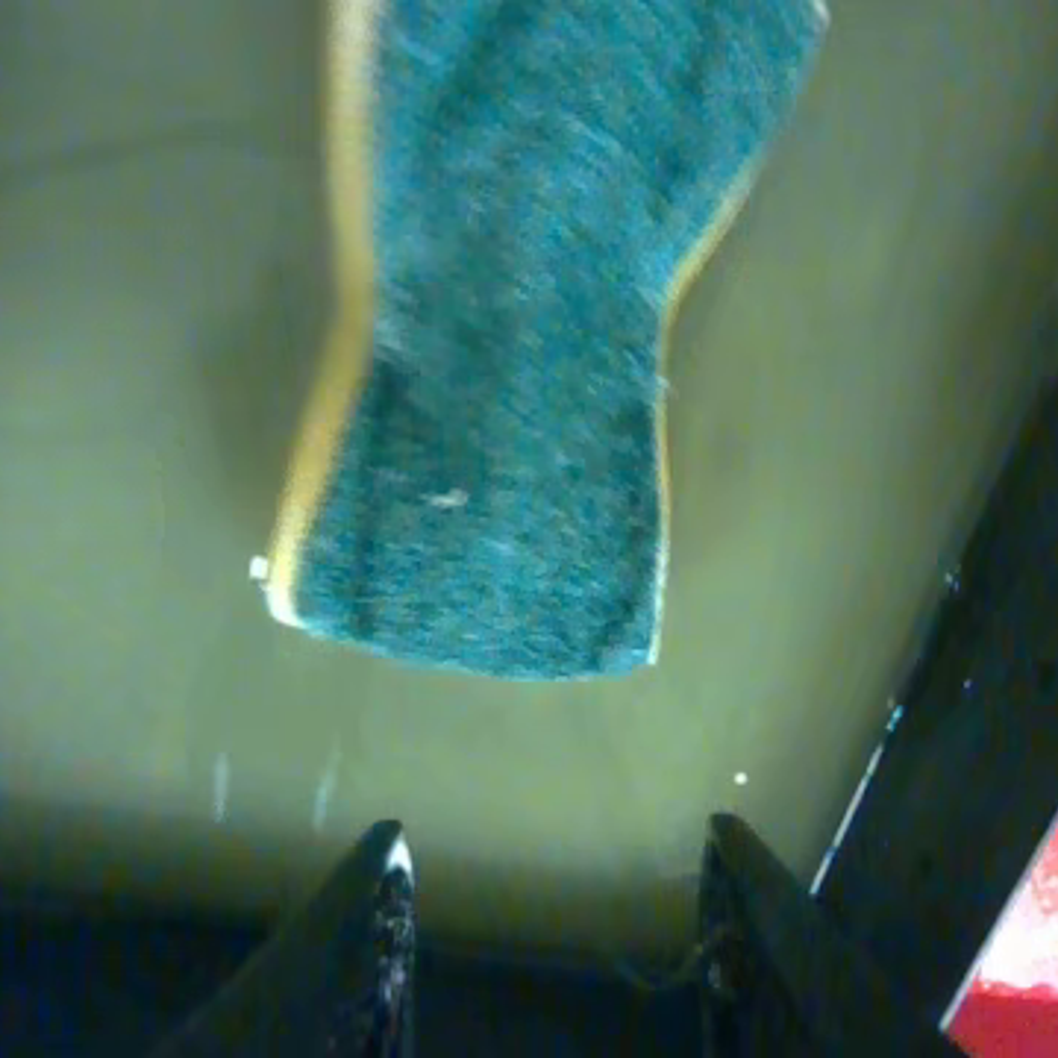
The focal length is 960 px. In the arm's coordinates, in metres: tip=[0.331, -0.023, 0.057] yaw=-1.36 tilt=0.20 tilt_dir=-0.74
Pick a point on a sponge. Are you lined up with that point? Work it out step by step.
Sponge: pixel (551, 127)
Where the gripper would land: (514, 686)
Offset right in the picture ≈ 0.004 m
Offset up in the picture ≈ 0.070 m
Picture right, in the arm's axes = (cos(yaw), sin(yaw)) = (cos(-1.36), sin(-1.36)) = (0.209, -0.978)
Picture up, in the arm's axes = (-sin(yaw), cos(yaw)) = (0.978, 0.209)
Move = offset right × picture right + offset up × picture up = 0.004 × (0.209, -0.978) + 0.070 × (0.978, 0.209) = (0.069, 0.011) m
Goal = tip + move = (0.331, -0.023) + (0.069, 0.011) = (0.400, -0.012) m
Distance to move = √(0.069² + 0.011²) = 0.070 m
Lined up (within 0.02 m)? 0.070 ≥ 0.02, so no
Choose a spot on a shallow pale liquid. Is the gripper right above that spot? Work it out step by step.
Shallow pale liquid: pixel (74, 733)
Where the gripper would land: (514, 686)
Offset right in the picture ≈ -0.067 m
Offset up in the picture ≈ -0.018 m
Picture right, in the arm's axes = (cos(yaw), sin(yaw)) = (cos(-1.36), sin(-1.36)) = (0.209, -0.978)
Picture up, in the arm's axes = (-sin(yaw), cos(yaw)) = (0.978, 0.209)
Move = offset right × picture right + offset up × picture up = -0.067 × (0.209, -0.978) + (-0.018) × (0.978, 0.209) = (-0.032, 0.062) m
Goal = tip + move = (0.331, -0.023) + (-0.032, 0.062) = (0.299, 0.039) m
Distance to move = √((-0.032)² + 0.062²) = 0.070 m
Lined up (within 0.02 m)? 0.070 ≥ 0.02, so no
